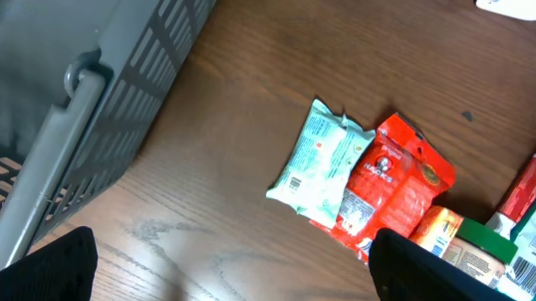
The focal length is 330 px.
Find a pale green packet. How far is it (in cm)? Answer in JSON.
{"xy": [333, 142], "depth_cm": 37.9}
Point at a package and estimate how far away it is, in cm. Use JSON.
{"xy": [402, 172], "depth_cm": 36.6}
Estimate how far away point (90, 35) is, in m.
0.389
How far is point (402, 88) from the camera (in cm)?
40.7
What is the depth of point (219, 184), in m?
0.406
